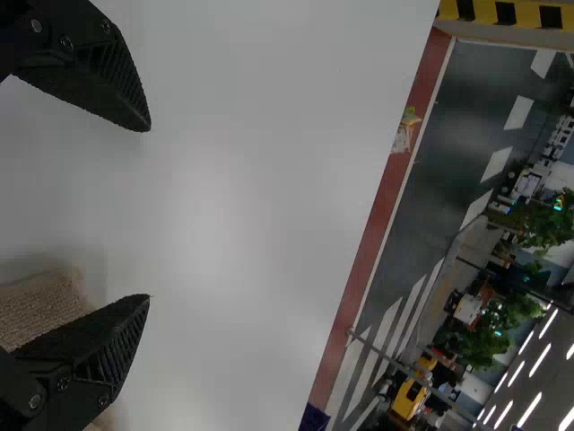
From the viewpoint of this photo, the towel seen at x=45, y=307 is 8.8 inches away.
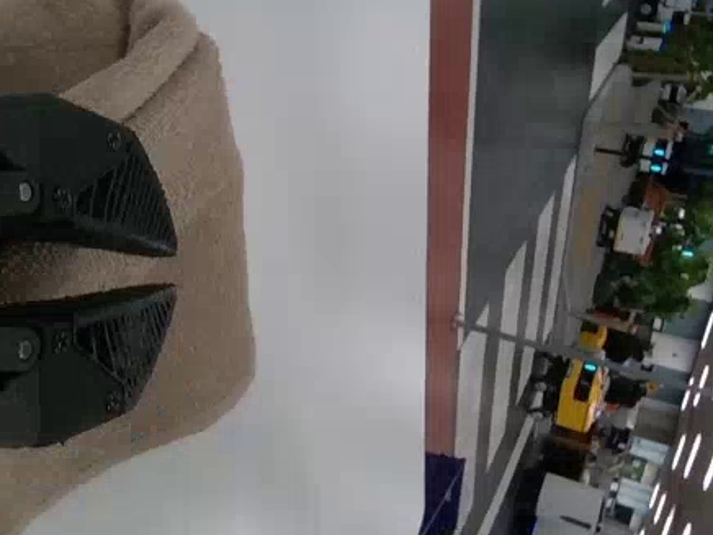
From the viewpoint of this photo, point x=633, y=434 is 375.0 inches away.
